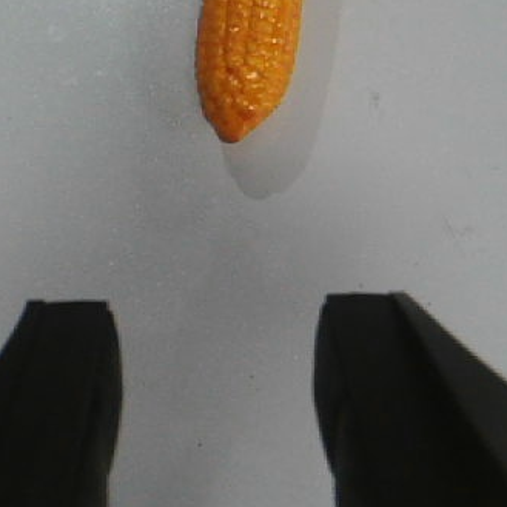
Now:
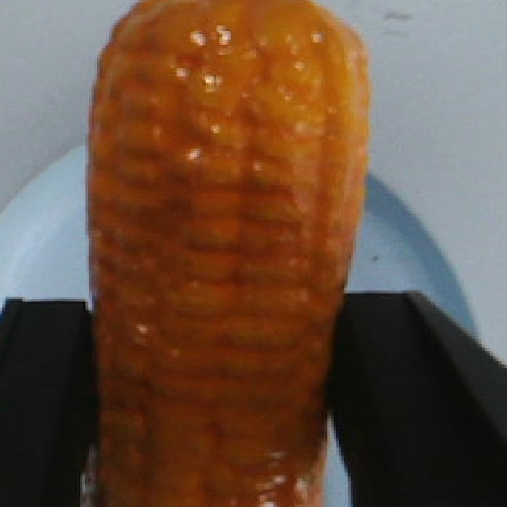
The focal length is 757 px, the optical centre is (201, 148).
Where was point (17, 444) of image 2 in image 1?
on the gripper
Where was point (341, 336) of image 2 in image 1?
on the gripper
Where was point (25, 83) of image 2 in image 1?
out of view
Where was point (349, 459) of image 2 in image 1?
on the gripper
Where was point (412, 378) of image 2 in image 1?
on the gripper
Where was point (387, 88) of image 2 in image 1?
out of view
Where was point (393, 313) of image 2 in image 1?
on the gripper
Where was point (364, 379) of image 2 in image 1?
on the gripper
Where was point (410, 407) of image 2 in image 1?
on the gripper
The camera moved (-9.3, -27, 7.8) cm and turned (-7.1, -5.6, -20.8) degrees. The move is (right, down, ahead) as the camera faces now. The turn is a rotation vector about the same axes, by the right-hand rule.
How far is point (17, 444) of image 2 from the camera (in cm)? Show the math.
Match in image 1: it moves with the camera, so can't triangulate
Depth ≈ 8.1 cm
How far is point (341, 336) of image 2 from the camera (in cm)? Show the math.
Match in image 1: it moves with the camera, so can't triangulate
Depth ≈ 10.4 cm
